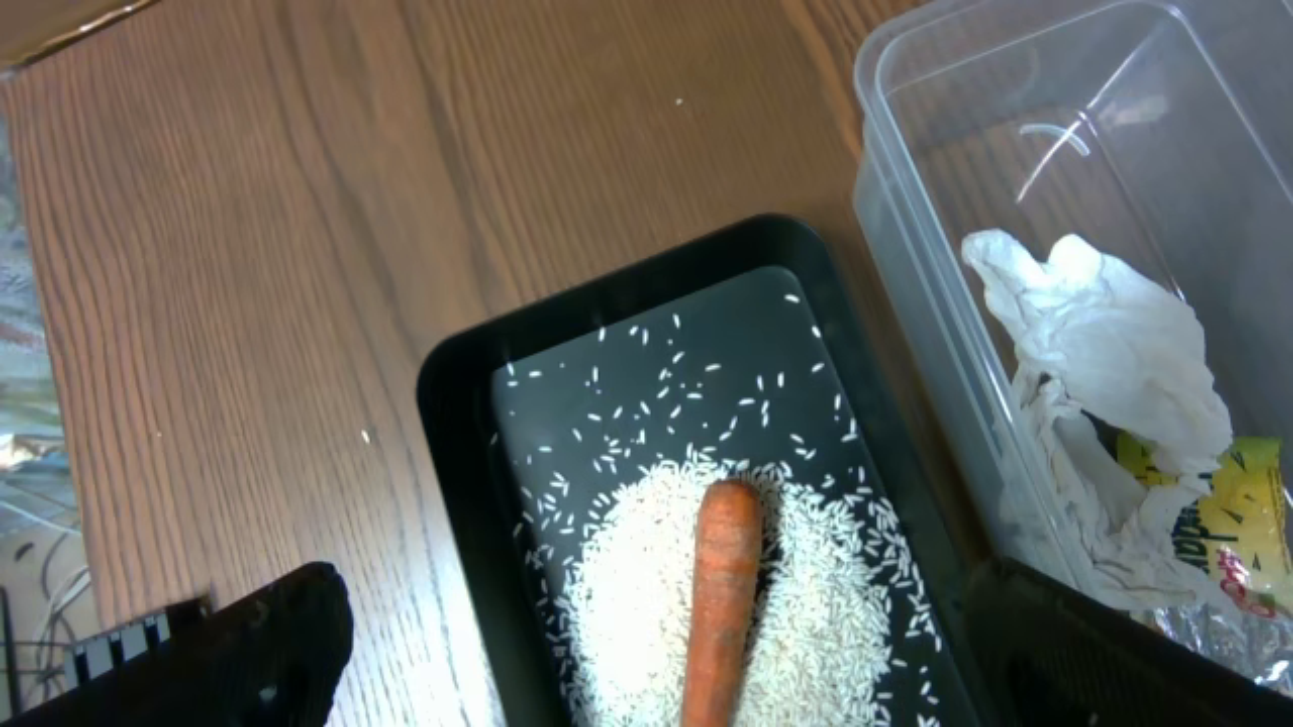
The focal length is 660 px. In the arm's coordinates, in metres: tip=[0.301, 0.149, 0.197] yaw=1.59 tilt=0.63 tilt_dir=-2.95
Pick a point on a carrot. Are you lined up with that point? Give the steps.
Carrot: at (730, 528)
Where the gripper would land if lowered vertically: (702, 518)
Error right in the image ≈ 0.011 m
Error up in the image ≈ -0.003 m
Image right, in the arm's axes = (cos(yaw), sin(yaw)) = (cos(1.59), sin(1.59)) = (-0.019, 1.000)
Image up, in the arm's axes = (-sin(yaw), cos(yaw)) = (-1.000, -0.019)
Move = error right * image right + error up * image up = 0.011 * (-0.019, 1.000) + (-0.003) * (-1.000, -0.019) = (0.003, 0.011) m
New position = tip + move = (0.301, 0.149) + (0.003, 0.011) = (0.304, 0.160) m
Length of the move = sqrt(0.003^2 + 0.011^2) = 0.011 m
Lined up (within 0.02 m)? 0.011 < 0.02, so yes
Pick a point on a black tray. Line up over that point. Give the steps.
Black tray: at (720, 281)
Where the gripper would land if lowered vertically: (702, 518)
Error right in the image ≈ 0.008 m
Error up in the image ≈ 0.108 m
Image right, in the arm's axes = (cos(yaw), sin(yaw)) = (cos(1.59), sin(1.59)) = (-0.019, 1.000)
Image up, in the arm's axes = (-sin(yaw), cos(yaw)) = (-1.000, -0.019)
Move = error right * image right + error up * image up = 0.008 * (-0.019, 1.000) + 0.108 * (-1.000, -0.019) = (-0.108, 0.006) m
New position = tip + move = (0.301, 0.149) + (-0.108, 0.006) = (0.193, 0.155) m
Length of the move = sqrt((-0.108)^2 + 0.006^2) = 0.108 m
Lined up already (within 0.02 m)? 0.108 >= 0.02, so no
